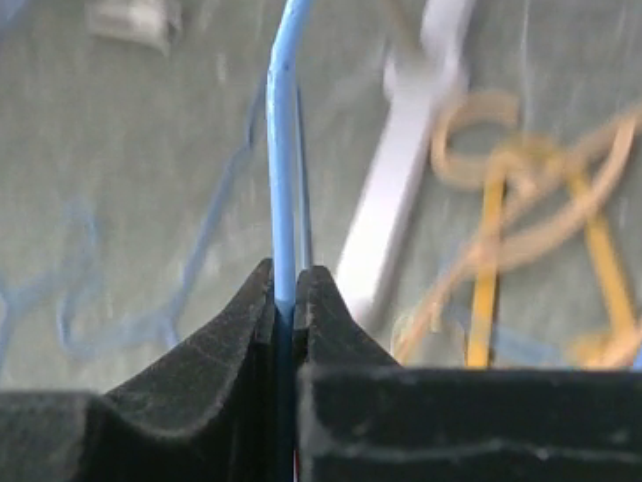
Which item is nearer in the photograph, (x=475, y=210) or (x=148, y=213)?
(x=475, y=210)

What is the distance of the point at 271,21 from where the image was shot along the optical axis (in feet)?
1.96

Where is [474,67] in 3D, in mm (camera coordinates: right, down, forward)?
(111, -126, 493)

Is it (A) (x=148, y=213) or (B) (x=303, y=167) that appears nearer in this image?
(B) (x=303, y=167)

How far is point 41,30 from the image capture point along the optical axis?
73.4 cm

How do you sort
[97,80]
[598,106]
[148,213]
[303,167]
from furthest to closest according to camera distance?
[97,80] → [148,213] → [303,167] → [598,106]

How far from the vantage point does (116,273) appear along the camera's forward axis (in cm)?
55.7

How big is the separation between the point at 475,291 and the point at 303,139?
18.7 centimetres

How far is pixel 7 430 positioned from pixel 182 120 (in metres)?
0.58

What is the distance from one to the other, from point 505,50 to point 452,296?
0.611 ft

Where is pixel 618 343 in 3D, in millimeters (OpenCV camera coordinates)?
(160, 55, 375)

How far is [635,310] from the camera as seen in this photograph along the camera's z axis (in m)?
0.39

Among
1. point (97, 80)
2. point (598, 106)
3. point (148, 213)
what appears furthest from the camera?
point (97, 80)

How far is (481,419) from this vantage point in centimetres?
3.4

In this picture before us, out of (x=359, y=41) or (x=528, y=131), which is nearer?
(x=528, y=131)

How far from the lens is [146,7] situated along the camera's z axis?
63.0 cm

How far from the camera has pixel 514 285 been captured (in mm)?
422

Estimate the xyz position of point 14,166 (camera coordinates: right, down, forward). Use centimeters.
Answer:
(-29.6, -7.3, 66.3)

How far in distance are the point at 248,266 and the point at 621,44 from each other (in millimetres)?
300

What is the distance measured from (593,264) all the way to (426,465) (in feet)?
1.33

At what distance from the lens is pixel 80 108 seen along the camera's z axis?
0.66 m

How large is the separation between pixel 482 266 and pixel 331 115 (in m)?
0.18

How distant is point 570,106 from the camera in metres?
0.45
